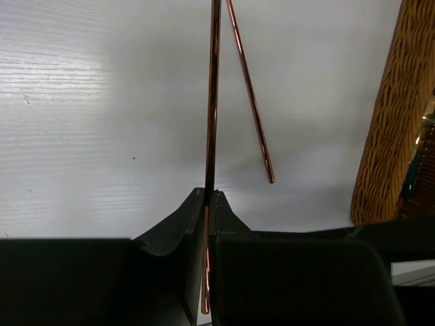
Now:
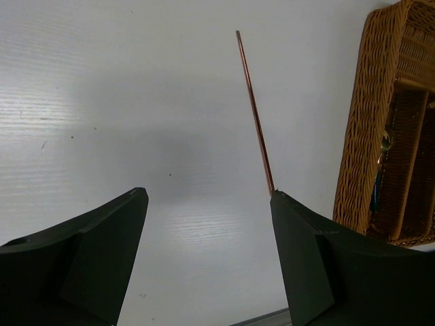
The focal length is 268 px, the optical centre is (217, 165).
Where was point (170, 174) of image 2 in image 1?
[136, 157]
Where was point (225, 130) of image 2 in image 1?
[206, 100]
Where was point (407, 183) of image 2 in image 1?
out of view
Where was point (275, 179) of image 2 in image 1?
[276, 161]
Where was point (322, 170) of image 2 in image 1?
[340, 149]
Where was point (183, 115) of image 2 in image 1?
[148, 81]
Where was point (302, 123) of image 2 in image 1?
[314, 89]
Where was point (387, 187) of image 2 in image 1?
[427, 170]
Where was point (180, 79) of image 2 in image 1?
[140, 33]
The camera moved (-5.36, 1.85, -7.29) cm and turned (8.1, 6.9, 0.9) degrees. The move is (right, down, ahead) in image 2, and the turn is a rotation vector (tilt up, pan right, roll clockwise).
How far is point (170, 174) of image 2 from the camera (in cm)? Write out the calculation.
In image 1: (136, 157)
Lens distortion: small
Without the rotation = (136, 157) rotated by (-8.1, -6.9, -0.9) degrees = (99, 197)
Parallax in x = 99 − 170 = -71 px
Pixels from centre = 99 − 217 = -118 px
Depth = (focal length × move right − pixels from centre × move ahead) ÷ parallax = (268 × (-5.36) − (-118) × (-7.29)) ÷ (-71) = (-1436.48 − 860.22) ÷ (-71) = -2296.7 ÷ (-71) = 32.3 cm
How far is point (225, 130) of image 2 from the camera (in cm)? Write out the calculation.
In image 1: (206, 100)
Lens distortion: small
Without the rotation = (206, 100) rotated by (-8.1, -6.9, -0.9) degrees = (173, 139)
Parallax in x = 173 − 225 = -52 px
Pixels from centre = 173 − 217 = -44 px
Depth = (focal length × move right − pixels from centre × move ahead) ÷ parallax = (268 × (-5.36) − (-44) × (-7.29)) ÷ (-52) = (-1436.48 − 320.76) ÷ (-52) = -1757.24 ÷ (-52) = 33.8 cm
